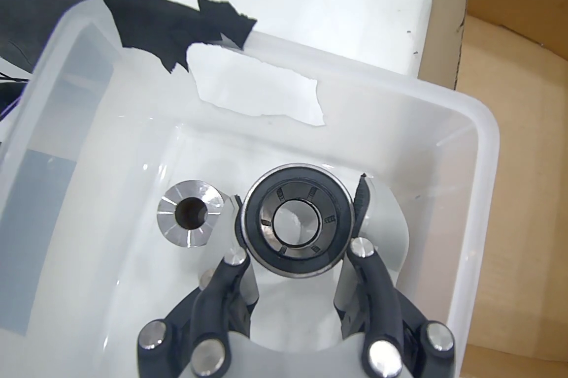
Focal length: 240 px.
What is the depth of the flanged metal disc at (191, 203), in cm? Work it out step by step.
Real size ≈ 3.7 cm
Edges: (174, 243), (201, 181)
Size in pixels = √((201 - 174)² + (243 - 181)²) = 68 px
Depth = focal length · real size / size in pixels = 240 · 3.7 / 68 = 13.1 cm
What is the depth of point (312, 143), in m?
0.174
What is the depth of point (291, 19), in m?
0.212
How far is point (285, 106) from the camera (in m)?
0.136
